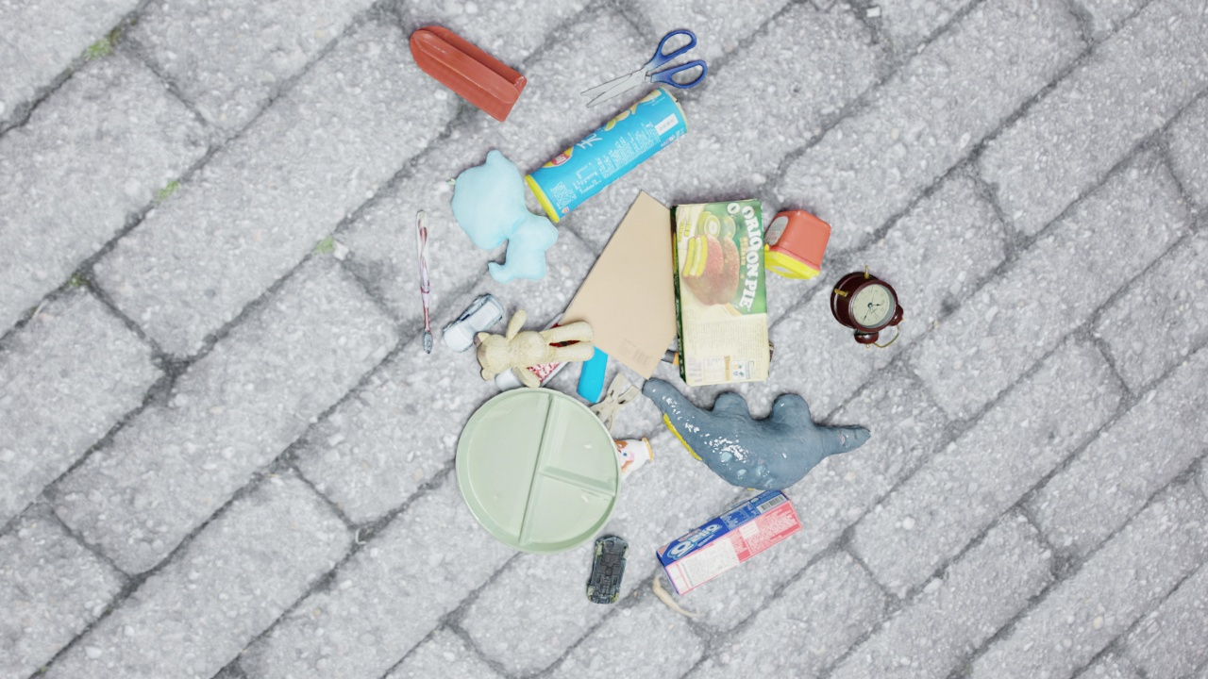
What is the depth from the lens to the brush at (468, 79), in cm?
105.6
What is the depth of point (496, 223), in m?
1.083
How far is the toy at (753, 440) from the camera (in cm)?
122.2
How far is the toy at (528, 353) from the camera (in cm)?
112.7
